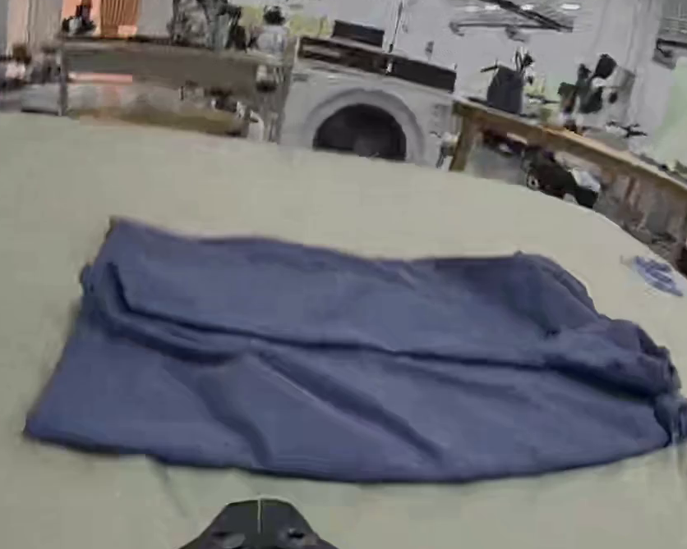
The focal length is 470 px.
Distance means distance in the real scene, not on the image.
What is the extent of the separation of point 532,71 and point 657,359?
24.532 feet

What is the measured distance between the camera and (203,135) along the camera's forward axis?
1.011 meters

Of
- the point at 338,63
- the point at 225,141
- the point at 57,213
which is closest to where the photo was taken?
the point at 57,213

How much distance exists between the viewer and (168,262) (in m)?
0.439

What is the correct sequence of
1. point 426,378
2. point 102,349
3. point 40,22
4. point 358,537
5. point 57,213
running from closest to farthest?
point 358,537 → point 102,349 → point 426,378 → point 57,213 → point 40,22

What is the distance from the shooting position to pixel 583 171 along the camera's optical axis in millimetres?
4443

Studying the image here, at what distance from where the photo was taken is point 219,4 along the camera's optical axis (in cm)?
157.6

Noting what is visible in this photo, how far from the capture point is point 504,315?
1.770ft

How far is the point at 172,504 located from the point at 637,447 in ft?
1.369

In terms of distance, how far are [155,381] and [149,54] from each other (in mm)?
1488

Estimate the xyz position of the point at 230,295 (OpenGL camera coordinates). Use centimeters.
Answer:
(-10.3, -1.9, -42.1)

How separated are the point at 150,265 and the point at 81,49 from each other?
1.395 meters

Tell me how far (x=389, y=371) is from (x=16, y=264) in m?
0.368

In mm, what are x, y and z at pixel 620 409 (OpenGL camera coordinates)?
(291, -132, -425)

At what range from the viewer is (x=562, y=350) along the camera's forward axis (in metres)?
0.478

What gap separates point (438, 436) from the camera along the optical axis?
0.342 meters

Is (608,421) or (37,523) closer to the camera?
(37,523)

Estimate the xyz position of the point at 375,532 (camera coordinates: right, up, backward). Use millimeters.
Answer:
(25, -155, -257)

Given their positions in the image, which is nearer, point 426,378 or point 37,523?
point 37,523

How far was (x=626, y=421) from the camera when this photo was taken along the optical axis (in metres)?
0.415

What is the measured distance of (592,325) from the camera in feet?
1.722

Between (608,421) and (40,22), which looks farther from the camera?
(40,22)

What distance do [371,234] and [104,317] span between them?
41.3 centimetres
